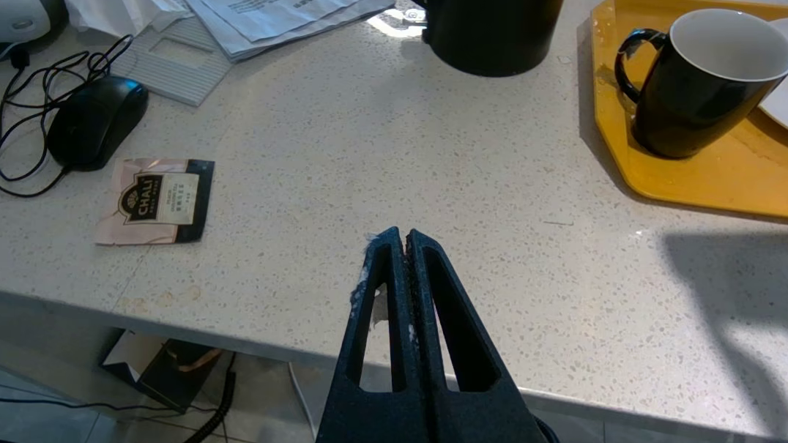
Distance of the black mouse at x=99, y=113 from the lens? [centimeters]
~45.1 cm

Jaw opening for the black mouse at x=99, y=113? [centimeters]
~6.9 cm

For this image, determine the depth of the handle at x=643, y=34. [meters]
~0.400 m

